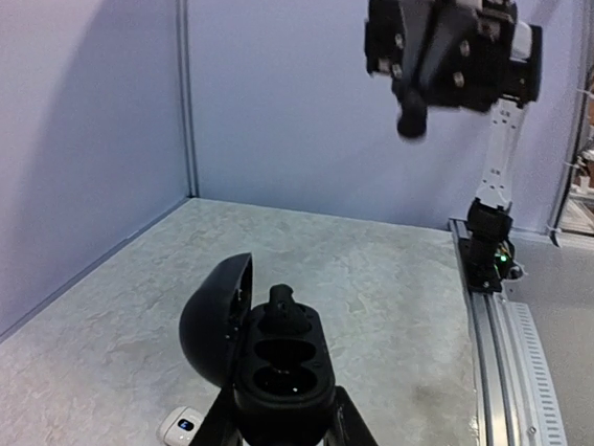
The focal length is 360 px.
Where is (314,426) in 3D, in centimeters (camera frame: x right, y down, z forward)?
(0.4, 4.4, 6.9)

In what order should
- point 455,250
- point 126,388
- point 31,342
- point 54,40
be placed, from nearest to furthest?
point 126,388
point 31,342
point 54,40
point 455,250

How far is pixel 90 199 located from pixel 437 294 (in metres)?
0.707

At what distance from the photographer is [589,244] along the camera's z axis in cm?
74.8

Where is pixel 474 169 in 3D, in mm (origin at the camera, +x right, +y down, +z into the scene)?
(436, -131, 797)

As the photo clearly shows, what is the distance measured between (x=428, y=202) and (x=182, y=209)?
25.12 inches

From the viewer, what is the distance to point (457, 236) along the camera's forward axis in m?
0.793

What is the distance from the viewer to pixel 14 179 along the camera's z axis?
46.7cm

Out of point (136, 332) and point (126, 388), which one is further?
point (136, 332)

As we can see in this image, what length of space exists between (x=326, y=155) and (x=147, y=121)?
0.459 metres

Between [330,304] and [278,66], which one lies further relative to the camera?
[278,66]

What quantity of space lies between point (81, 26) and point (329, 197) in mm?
721

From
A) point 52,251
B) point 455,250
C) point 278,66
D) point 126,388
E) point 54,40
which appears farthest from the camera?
point 278,66

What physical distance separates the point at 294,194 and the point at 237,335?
0.882 metres

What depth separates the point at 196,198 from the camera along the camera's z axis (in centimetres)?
98.7

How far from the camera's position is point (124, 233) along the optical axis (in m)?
0.778

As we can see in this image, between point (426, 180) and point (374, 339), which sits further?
point (426, 180)

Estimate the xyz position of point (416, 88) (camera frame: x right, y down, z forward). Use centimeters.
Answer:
(5.6, -6.2, 15.1)

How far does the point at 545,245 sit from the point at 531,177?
17.3cm

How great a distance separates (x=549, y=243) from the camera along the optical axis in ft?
2.475

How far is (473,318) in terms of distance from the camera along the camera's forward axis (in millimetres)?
531

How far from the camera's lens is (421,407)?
0.385 meters

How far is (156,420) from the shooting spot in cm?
36.0
